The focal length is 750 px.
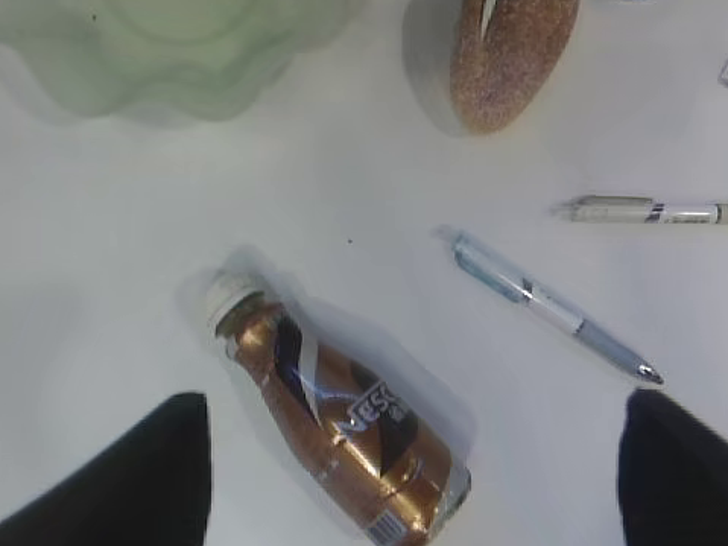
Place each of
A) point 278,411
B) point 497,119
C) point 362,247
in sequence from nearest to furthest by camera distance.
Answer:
point 278,411
point 497,119
point 362,247

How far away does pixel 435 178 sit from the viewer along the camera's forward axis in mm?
430

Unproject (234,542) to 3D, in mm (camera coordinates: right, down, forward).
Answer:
(-68, 142, 406)

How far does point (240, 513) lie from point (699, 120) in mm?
344

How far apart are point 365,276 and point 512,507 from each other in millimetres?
149

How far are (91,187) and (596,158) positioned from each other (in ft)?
0.951

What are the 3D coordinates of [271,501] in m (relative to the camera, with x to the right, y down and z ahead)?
(-0.049, 0.122, 0.408)

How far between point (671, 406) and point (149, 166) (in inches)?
14.52

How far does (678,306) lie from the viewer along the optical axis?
1.381ft

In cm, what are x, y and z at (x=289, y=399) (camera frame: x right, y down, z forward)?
(-3.6, 6.1, 36.7)

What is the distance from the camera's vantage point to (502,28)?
1.245ft

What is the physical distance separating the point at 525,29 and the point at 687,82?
128 mm

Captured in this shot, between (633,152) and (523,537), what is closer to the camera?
(523,537)

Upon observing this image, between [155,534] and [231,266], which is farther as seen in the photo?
[231,266]

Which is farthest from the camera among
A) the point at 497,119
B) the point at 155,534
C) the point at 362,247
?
the point at 362,247

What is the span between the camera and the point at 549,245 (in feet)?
1.395

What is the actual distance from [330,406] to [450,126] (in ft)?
0.589

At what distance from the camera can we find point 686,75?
43.9 centimetres

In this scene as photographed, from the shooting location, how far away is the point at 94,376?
416 millimetres

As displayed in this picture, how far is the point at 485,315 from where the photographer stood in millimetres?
420

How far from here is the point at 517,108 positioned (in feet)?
1.301

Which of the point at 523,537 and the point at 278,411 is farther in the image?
the point at 523,537

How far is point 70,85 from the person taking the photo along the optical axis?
39.2 centimetres
